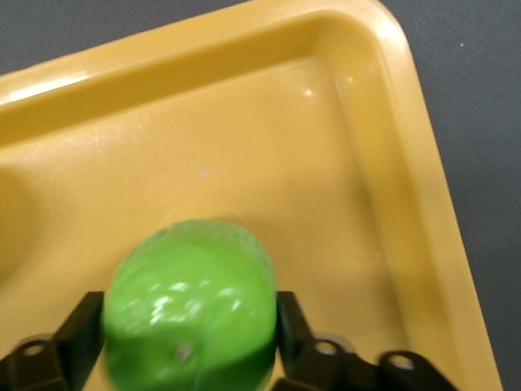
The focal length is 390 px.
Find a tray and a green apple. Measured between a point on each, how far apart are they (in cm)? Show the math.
Tray: at (270, 114), depth ≈ 19.3 cm
Green apple: at (190, 310), depth ≈ 12.3 cm
Difference across the image ≈ 8.2 cm
Depth difference = 19.3 - 12.3 = 7.0 cm
Distance = √(difference across the image² + depth difference²) = √(8.2² + 7.0²) = 10.8 cm
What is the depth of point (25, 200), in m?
0.194
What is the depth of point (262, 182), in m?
0.194
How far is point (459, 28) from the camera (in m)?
0.193
